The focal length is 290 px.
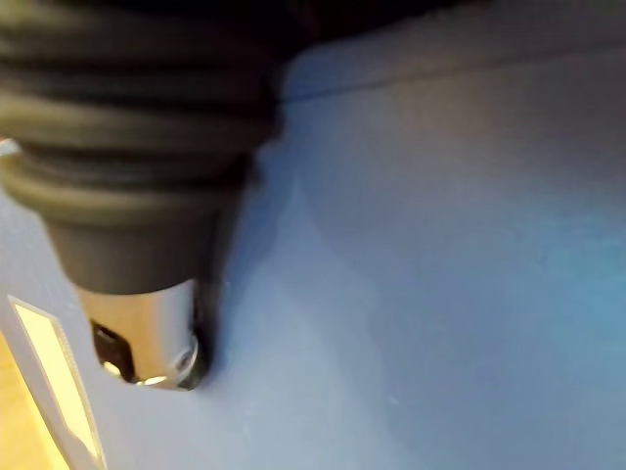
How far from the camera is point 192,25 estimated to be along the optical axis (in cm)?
5.8

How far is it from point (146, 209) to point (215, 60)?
0.135ft

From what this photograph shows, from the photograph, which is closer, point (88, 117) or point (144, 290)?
point (88, 117)

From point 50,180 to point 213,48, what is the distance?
2.17 inches

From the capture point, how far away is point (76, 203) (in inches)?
3.05

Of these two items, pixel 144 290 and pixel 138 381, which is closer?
pixel 144 290

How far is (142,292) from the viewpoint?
0.098 meters

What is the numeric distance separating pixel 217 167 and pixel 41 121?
4.0 centimetres

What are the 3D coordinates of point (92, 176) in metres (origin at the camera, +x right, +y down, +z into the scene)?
(-0.054, -0.018, 0.075)

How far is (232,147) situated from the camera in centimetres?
8.0

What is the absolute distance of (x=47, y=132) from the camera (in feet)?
0.220

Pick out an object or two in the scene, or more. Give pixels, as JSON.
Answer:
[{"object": "folder", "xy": [440, 295]}]

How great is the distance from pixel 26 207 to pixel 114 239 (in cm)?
2.5

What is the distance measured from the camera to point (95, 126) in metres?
0.066

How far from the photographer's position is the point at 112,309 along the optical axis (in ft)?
0.340

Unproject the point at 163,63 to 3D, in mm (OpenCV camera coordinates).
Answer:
(-30, -39, 62)

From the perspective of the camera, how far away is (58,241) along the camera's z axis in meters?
0.089

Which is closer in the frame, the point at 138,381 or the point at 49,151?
the point at 49,151
